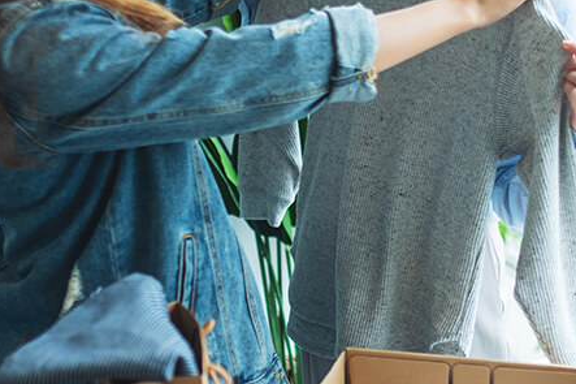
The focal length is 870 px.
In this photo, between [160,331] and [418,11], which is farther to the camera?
[418,11]

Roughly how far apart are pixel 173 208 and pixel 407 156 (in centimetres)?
46

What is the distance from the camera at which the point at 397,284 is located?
1.46m

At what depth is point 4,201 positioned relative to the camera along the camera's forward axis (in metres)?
1.14

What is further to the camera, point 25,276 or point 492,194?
point 492,194

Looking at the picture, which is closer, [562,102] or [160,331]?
[160,331]

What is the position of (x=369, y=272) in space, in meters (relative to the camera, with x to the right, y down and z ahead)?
(0.14, 0.14, 1.48)

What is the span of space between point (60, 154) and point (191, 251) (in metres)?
0.20

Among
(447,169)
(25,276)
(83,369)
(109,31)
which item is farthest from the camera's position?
(447,169)

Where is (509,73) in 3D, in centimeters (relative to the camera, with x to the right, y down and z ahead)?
(35, -19, 133)

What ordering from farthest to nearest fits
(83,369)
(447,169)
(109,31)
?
(447,169)
(109,31)
(83,369)

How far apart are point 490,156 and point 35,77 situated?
27.5 inches

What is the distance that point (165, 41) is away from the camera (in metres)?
1.00

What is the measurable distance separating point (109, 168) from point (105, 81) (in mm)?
199

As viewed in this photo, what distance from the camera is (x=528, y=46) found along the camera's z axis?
131 centimetres

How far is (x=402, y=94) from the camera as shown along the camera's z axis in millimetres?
1464

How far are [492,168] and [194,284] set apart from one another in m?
0.51

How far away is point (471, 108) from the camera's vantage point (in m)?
1.38

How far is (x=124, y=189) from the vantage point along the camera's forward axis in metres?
1.15

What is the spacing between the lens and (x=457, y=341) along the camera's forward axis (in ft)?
4.52

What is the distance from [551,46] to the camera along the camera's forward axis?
1.28 metres

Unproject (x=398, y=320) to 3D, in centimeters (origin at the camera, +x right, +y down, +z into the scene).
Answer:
(19, 22, 147)

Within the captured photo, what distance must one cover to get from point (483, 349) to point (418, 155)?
381 mm
